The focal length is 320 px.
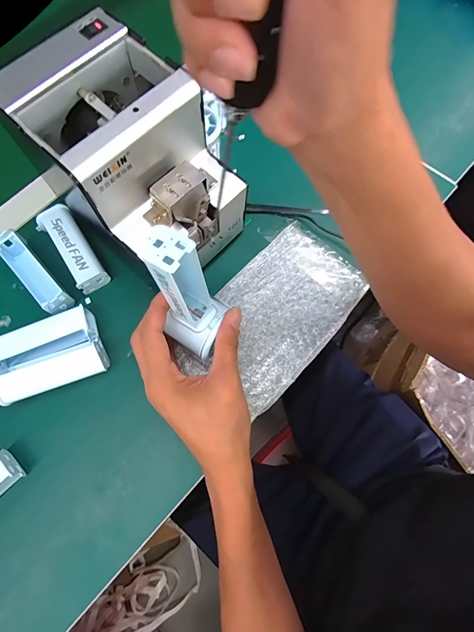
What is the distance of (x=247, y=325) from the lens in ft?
1.112

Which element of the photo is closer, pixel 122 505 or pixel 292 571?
pixel 122 505

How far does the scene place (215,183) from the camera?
0.302 m

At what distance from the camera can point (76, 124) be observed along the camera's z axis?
307mm

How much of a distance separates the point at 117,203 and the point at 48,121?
0.083m

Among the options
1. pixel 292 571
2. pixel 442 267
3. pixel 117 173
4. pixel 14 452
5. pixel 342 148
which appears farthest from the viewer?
pixel 292 571

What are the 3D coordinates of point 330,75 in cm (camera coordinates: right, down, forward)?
(3.6, -9.2, 12.7)

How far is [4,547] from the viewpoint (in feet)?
0.897

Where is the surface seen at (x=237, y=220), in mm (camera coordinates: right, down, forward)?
(0, -102, 344)

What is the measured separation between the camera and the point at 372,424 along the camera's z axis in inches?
18.51

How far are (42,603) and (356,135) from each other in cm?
42.3

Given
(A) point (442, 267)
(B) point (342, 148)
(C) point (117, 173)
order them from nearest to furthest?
(B) point (342, 148) → (A) point (442, 267) → (C) point (117, 173)

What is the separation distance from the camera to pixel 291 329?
337mm

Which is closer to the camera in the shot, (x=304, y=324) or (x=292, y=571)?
(x=304, y=324)

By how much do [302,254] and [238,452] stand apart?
22.5cm

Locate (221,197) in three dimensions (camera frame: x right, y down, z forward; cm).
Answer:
(-1.5, -11.0, 30.0)

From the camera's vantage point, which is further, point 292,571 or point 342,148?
point 292,571

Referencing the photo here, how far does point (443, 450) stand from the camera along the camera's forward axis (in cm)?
46.8

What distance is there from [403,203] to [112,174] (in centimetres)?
20.3

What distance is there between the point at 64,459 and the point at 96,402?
0.060 metres

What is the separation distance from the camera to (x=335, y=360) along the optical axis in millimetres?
558

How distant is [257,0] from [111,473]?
1.108ft

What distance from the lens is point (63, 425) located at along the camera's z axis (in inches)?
12.03
